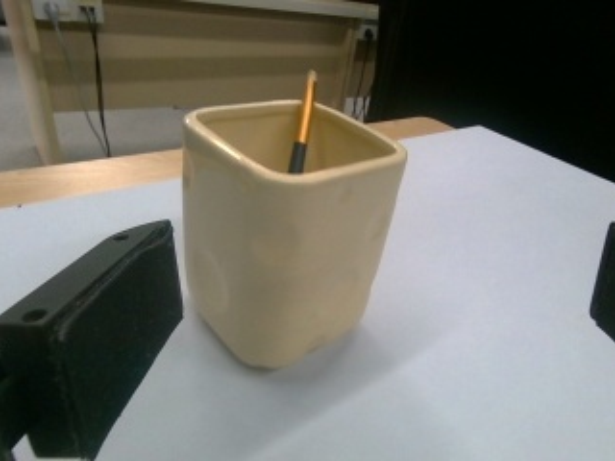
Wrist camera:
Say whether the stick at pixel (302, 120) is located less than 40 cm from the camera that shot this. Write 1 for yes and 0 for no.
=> 1
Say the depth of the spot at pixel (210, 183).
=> ~17.9 cm
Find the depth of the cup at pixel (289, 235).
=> ~16.5 cm
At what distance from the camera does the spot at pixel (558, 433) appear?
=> ~20.4 cm
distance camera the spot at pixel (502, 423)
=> ~20.6 cm
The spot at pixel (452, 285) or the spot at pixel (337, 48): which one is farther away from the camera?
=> the spot at pixel (337, 48)
